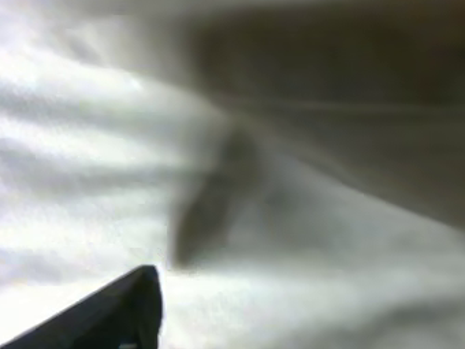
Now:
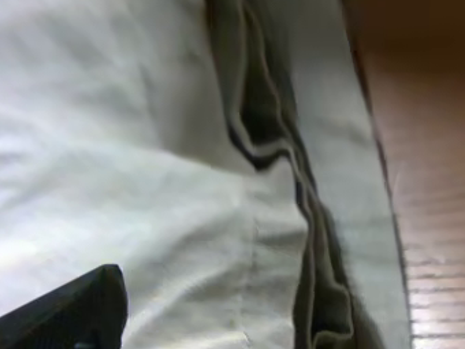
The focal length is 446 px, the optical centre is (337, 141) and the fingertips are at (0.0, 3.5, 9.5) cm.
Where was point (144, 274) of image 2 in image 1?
[327, 340]
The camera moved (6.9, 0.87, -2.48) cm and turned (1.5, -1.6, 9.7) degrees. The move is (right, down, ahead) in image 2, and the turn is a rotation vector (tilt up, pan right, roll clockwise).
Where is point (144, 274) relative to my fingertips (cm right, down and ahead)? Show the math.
Same point in image 1: (327, 340)
Lens distortion: small
Corrected for the turn = (327, 340) rotated by (-1.5, 1.6, -9.7) degrees = (374, 352)
Disparity in x = 374 - 144 = 230 px
Pixels from centre = 374 - 337 = 37 px
Depth = (focal length · move right - pixels from centre · move ahead) / disparity = (446 · 6.9 - 37 · (-2.48)) / 230 = (3077.4 - (-91.76)) / 230 = 3169.16 / 230 = 13.8 cm
Right of the camera = (x - centre x) · depth / focal length = (144 - 337) · 13.8 / 446 = -6.0 cm
Down from the camera = (y - centre y) · depth / focal length = (274 - 141) · 13.8 / 446 = 4.1 cm
From the fingertips = (right, down, depth) - fingertips = (-6.0, 4.1, 13.8) - (0.0, 3.5, 9.5) = (-6.0, 0.6, 4.3) cm
Is that point where the fingertips would close? no
